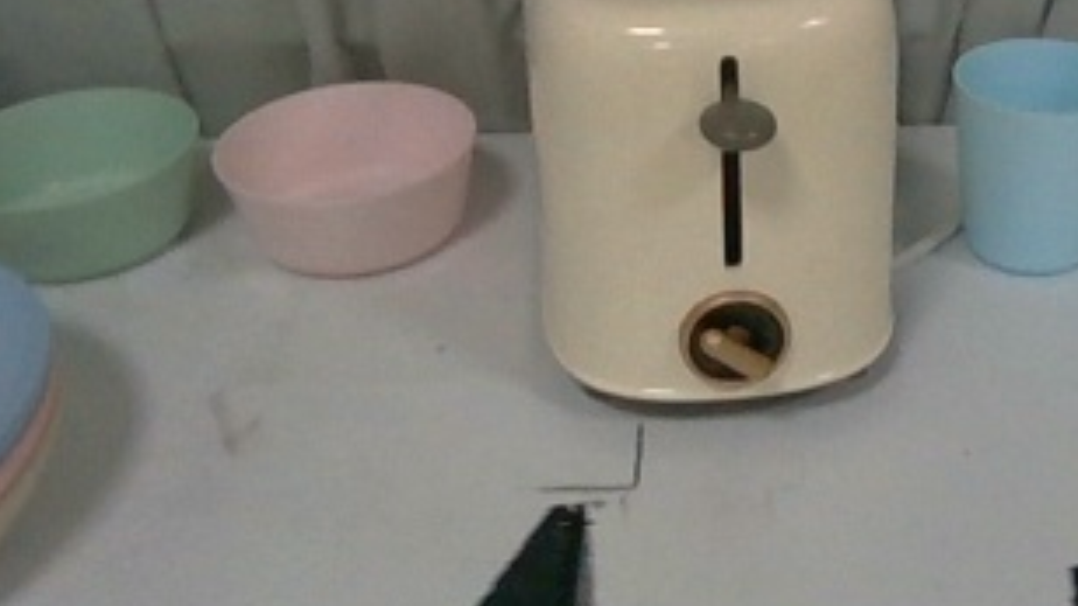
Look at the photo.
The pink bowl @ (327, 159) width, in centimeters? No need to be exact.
Close to 11 centimeters.
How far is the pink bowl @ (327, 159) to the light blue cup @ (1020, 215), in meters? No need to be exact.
That's roughly 0.33 meters.
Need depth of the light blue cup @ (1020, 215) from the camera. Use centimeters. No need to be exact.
The depth is 59 centimeters.
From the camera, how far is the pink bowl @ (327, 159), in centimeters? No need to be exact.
Looks like 68 centimeters.
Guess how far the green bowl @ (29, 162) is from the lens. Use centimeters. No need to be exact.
Maybe 67 centimeters.
